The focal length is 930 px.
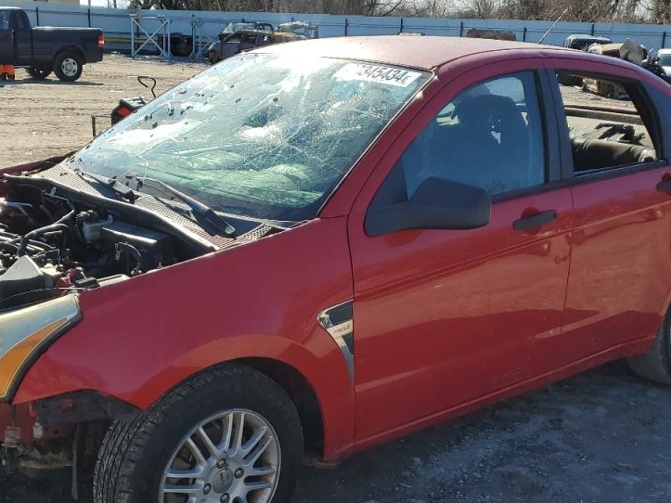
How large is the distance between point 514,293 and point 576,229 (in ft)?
1.53

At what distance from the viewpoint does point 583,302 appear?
434 centimetres

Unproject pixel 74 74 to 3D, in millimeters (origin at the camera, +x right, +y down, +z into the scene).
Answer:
(-6682, -4528, 23636)

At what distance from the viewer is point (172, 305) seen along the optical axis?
9.55 feet

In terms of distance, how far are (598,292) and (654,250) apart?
0.48m

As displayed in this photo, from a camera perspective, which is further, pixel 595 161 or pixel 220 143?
pixel 595 161

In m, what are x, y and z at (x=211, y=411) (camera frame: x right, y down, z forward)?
(-0.41, 0.53, 3.01)

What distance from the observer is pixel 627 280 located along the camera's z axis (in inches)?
180

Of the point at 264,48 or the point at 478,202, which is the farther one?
the point at 264,48

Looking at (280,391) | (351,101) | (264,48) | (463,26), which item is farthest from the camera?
(463,26)

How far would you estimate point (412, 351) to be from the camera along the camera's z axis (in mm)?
3588

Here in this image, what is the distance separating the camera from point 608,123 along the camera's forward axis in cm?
551

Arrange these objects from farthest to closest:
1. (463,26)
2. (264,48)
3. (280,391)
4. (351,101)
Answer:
(463,26), (264,48), (351,101), (280,391)

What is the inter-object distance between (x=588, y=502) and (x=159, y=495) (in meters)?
1.92

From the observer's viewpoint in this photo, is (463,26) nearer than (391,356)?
No

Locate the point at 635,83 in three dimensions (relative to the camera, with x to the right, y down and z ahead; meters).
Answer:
(1.52, -0.85, 4.90)

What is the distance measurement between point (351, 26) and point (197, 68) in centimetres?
1167

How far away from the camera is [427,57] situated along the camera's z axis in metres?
4.04

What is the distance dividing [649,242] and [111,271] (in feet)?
8.74

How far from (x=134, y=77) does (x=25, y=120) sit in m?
11.5

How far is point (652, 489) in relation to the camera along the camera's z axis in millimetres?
4081

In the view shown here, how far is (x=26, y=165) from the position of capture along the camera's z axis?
4834mm

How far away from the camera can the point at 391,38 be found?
4.42 meters
